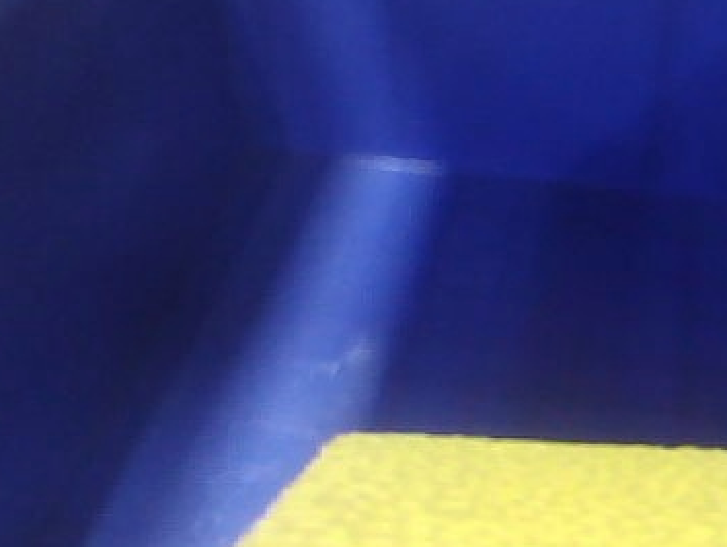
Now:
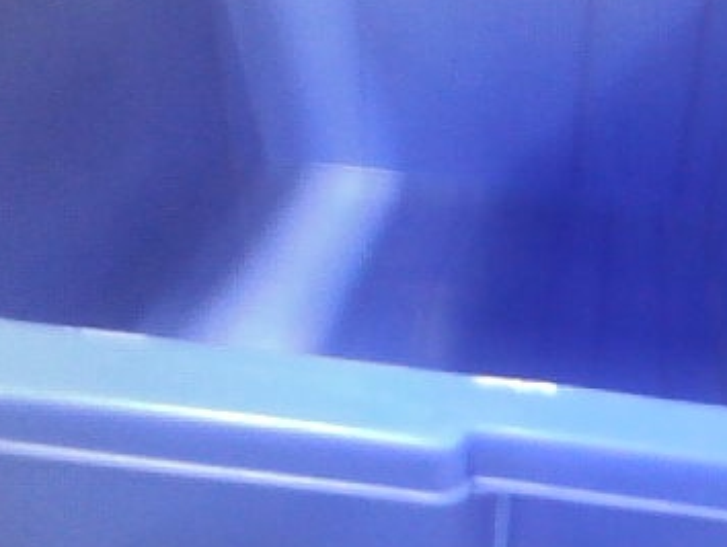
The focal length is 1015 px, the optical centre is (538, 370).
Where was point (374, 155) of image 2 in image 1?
[413, 147]
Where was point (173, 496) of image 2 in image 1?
out of view
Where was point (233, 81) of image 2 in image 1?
[244, 77]
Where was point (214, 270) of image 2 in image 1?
[241, 338]
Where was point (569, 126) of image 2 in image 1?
[643, 119]
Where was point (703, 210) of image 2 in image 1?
out of view
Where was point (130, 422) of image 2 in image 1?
out of view
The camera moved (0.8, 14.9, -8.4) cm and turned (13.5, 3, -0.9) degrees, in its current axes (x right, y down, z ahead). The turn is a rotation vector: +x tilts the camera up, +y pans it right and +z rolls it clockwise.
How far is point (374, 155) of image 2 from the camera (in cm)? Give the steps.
Same point in image 1: (413, 147)
Lens distortion: small
Corrected for the turn = (413, 147) rotated by (-13.5, -3, 0.9) degrees = (364, 387)
Parallax in y = 387 − 155 = 232 px
Pixels from centre = 387 − 370 = 17 px
Depth = (focal length × move down − pixels from centre × move ahead) ÷ parallax = (1015 × 14.9 − 17 × (-8.4)) ÷ 232 = (15123.5 − (-142.8)) ÷ 232 = 15266.3 ÷ 232 = 65.8 cm
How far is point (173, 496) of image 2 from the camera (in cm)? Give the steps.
Same point in image 1: out of view, so can't triangulate
Depth ≈ 20.8 cm
